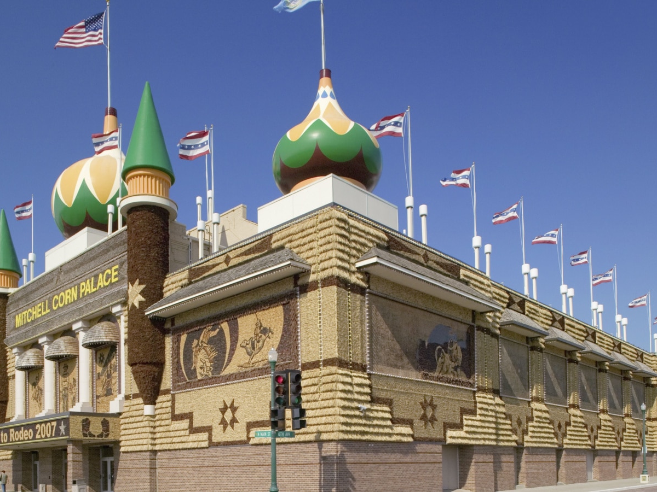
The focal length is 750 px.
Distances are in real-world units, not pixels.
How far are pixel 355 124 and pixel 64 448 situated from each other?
74.6 feet

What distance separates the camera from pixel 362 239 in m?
26.7

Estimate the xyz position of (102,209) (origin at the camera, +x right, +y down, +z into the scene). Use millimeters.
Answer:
(-12261, -1978, 40204)

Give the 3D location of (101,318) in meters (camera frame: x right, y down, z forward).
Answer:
(-10.90, 3.48, 35.48)

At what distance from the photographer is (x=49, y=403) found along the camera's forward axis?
128ft

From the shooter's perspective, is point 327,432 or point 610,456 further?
point 610,456

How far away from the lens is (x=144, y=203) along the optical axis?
108 ft

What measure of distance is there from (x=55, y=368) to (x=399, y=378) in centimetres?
2104

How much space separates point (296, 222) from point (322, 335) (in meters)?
4.49

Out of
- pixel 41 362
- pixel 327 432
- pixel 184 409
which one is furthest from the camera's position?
pixel 41 362

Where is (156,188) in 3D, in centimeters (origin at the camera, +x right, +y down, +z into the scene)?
(-772, -257, 3340)

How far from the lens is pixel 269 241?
28333 millimetres

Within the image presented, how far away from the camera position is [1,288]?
46270 millimetres

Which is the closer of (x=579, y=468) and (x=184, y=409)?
(x=184, y=409)

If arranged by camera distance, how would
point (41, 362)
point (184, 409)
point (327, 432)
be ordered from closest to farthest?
1. point (327, 432)
2. point (184, 409)
3. point (41, 362)

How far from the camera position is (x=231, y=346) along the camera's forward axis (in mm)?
28580

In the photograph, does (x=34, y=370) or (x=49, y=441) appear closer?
(x=49, y=441)

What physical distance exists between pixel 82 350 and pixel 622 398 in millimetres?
34439

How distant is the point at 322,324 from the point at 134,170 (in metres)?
13.5

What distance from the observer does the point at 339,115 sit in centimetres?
3299

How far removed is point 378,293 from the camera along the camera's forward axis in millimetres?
26953

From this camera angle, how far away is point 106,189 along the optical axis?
40.2 m

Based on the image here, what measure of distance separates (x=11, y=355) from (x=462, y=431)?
1131 inches
